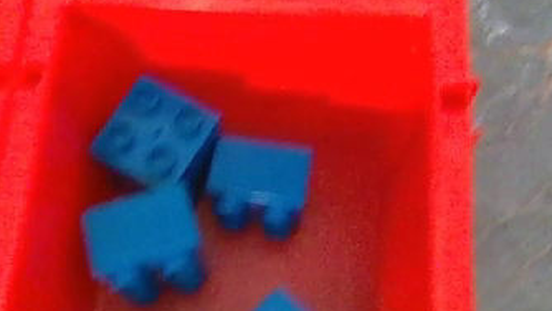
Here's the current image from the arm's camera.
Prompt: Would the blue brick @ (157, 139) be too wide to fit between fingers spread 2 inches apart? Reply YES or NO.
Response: NO.

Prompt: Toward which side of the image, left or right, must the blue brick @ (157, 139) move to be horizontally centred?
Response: Right.

